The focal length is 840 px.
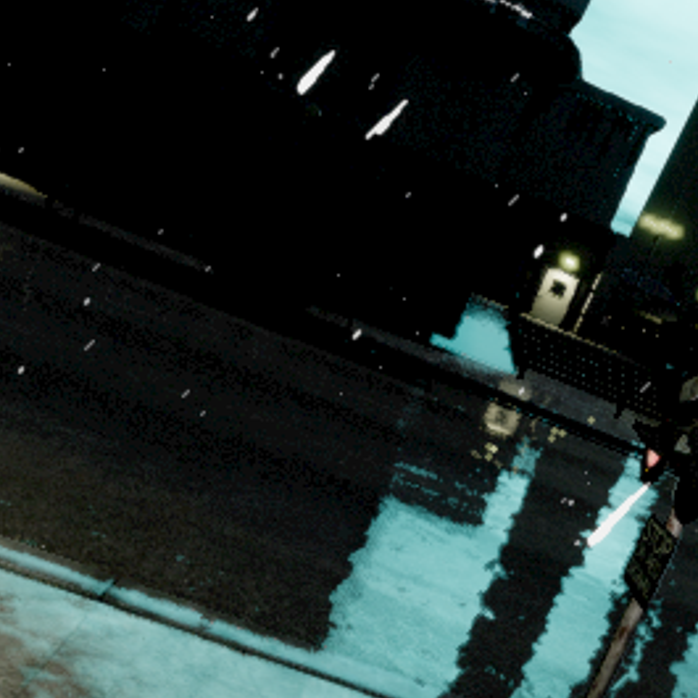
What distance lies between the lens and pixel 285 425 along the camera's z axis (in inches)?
439

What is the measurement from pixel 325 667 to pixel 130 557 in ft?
6.16

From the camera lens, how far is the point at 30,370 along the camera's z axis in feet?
31.4

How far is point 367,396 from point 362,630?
8.84 m

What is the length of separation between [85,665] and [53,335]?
7526 mm

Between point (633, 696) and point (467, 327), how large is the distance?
2198 centimetres

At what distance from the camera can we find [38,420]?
8.20 metres

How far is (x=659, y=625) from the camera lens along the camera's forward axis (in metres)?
8.71

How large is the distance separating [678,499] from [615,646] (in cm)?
98

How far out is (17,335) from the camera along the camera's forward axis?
1068 centimetres

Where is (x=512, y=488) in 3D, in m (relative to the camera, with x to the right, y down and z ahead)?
(2.51, 2.13, 12.33)

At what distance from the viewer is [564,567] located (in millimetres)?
9512

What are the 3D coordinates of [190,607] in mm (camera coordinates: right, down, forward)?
(-912, 1577, 5189)

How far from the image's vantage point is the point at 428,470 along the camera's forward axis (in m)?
11.6

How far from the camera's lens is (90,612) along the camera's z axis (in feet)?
15.8

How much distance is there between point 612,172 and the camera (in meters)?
53.0

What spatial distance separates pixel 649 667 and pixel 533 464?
23.7 ft

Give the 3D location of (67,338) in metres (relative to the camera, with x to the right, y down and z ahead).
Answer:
(-3.49, -0.08, 11.40)
